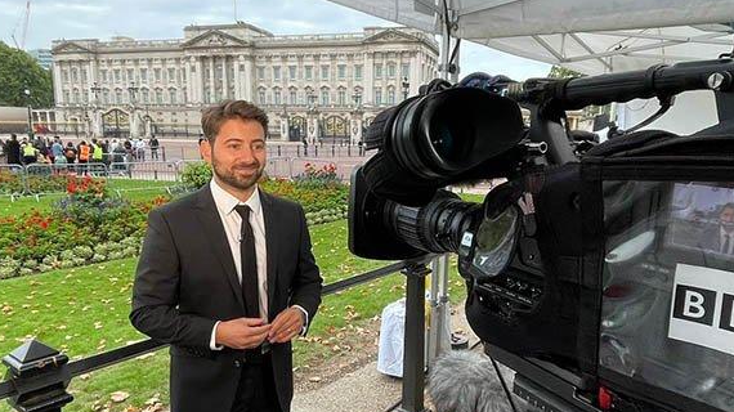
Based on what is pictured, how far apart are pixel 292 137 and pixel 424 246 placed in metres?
54.0

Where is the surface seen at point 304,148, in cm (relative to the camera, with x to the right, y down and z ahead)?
(-340, -323, 3476)

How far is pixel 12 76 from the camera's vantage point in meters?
67.3

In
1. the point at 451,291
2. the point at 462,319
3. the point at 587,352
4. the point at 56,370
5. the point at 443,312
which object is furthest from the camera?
the point at 451,291

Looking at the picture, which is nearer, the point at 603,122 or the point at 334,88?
the point at 603,122

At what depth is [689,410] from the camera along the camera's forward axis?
739mm

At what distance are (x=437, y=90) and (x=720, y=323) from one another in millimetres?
649

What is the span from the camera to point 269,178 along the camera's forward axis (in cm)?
1386

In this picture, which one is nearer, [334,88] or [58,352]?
[58,352]

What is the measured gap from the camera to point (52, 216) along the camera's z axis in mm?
9697

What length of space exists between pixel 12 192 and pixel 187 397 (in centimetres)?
1312

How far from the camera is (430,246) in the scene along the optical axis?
138 centimetres

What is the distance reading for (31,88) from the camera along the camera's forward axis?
6949 cm

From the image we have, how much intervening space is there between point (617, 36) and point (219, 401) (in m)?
7.53

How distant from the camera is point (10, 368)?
1.96 m

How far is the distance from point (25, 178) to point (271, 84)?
52.2 m

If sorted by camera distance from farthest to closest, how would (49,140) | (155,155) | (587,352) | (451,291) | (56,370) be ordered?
(49,140) > (155,155) > (451,291) > (56,370) > (587,352)

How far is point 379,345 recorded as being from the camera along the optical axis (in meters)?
5.01

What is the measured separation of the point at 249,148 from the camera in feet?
7.10

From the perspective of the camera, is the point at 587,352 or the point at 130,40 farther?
the point at 130,40

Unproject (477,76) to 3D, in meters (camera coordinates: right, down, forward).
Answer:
(0.25, -0.29, 1.31)

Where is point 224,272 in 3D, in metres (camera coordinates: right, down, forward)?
(-0.49, 0.24, 2.13)

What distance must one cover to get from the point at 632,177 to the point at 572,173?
13 centimetres
